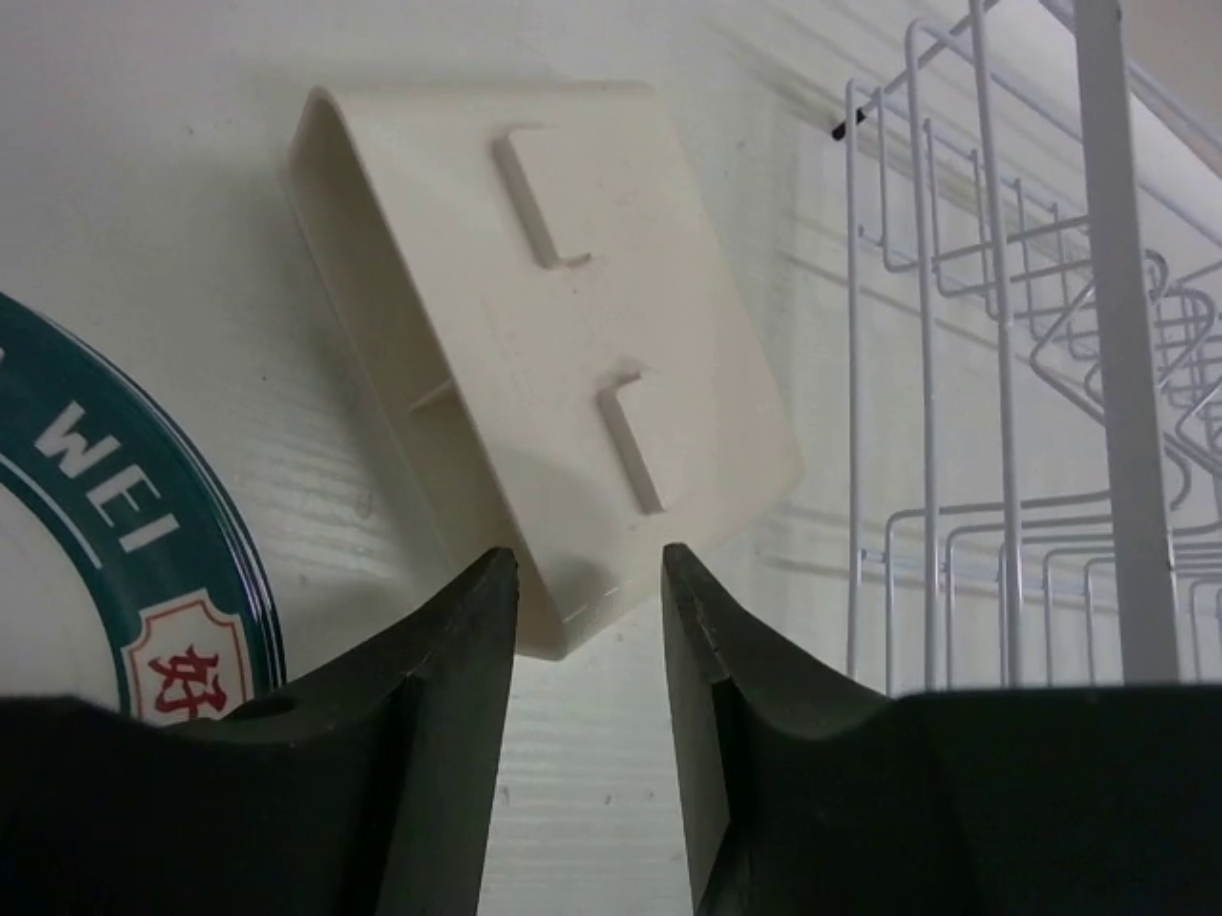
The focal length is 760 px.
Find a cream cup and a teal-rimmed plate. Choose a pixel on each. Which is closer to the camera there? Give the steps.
Cream cup: pixel (554, 363), depth ≈ 16.1 cm
Teal-rimmed plate: pixel (115, 516), depth ≈ 13.4 cm
Depths: 13.4 < 16.1
Closer: teal-rimmed plate
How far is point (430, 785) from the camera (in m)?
0.079
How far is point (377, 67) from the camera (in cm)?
19.7
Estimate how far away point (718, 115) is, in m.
0.264
